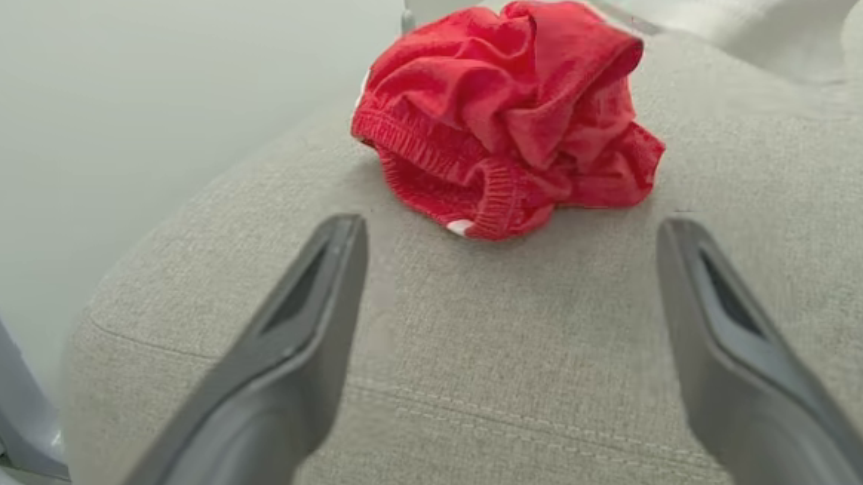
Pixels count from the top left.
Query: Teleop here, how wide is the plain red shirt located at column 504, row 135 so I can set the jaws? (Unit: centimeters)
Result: 15 cm
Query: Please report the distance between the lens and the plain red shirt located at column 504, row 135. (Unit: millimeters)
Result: 367 mm
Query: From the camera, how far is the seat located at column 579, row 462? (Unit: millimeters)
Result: 302 mm
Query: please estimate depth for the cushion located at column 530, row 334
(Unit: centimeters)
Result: 34 cm
